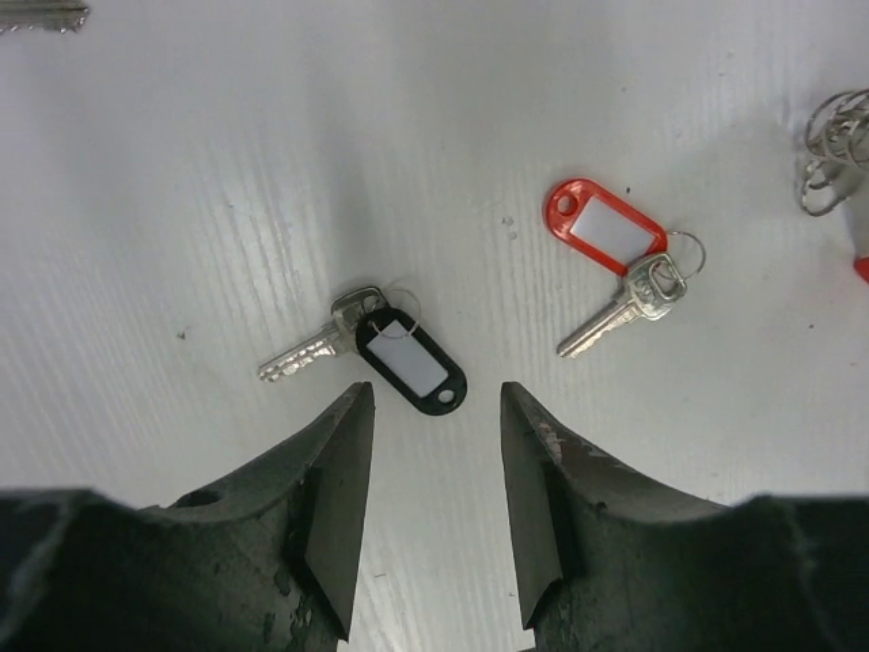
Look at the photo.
**Question:** If my eyes are on the red-tagged key at pixel x=587, y=216 and I'm where the camera is, should I glance right or left to spot the black-tagged key at pixel x=412, y=360?
A. left B. right
**Answer:** A. left

**Question:** Tap the black-tagged key at pixel x=412, y=360 on its right side, camera view. Does the black-tagged key at pixel x=412, y=360 end up farther or closer, relative to the red-tagged key at pixel x=587, y=216?
A. farther B. closer
**Answer:** A. farther

**Question:** With scissors working down from the picture's top, which of the black-tagged key at pixel x=412, y=360 or the red-tagged key at pixel x=587, y=216 do they reach first?
A. the black-tagged key B. the red-tagged key
**Answer:** B. the red-tagged key

